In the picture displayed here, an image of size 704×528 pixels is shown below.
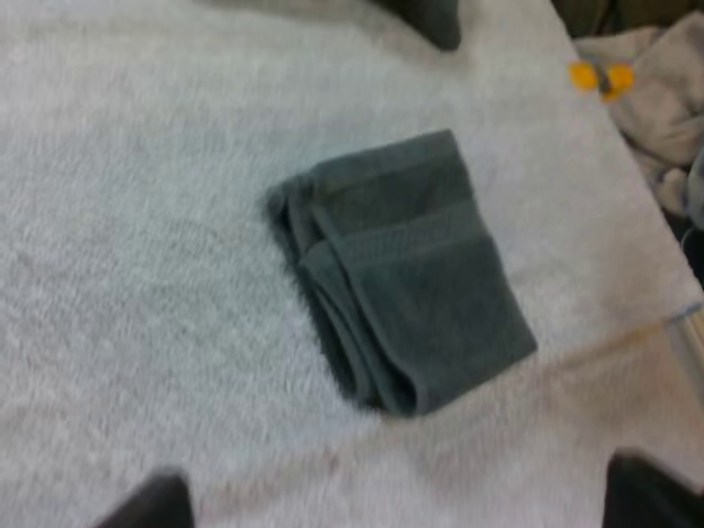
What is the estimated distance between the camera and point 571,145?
0.584 meters

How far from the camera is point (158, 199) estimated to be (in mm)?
325

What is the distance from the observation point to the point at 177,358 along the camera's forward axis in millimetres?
297

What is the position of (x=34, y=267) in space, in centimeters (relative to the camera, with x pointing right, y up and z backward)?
(-13.7, 0.3, -27.8)

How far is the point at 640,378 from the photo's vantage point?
495mm

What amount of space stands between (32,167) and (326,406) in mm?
172

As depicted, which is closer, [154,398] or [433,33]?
[154,398]

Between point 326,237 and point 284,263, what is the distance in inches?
1.11

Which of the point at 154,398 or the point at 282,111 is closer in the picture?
the point at 154,398

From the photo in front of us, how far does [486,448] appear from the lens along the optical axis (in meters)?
0.381

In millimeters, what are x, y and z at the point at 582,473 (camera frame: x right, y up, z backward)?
(133, -122, -416)

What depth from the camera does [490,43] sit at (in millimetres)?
572

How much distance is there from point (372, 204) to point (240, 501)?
180 millimetres

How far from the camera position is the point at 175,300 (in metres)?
0.308

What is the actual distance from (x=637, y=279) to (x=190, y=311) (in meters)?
0.385

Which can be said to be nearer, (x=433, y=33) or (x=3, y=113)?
(x=3, y=113)

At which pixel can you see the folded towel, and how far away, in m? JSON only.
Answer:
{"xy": [402, 270], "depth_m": 0.382}

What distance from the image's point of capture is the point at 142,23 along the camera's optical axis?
363 millimetres
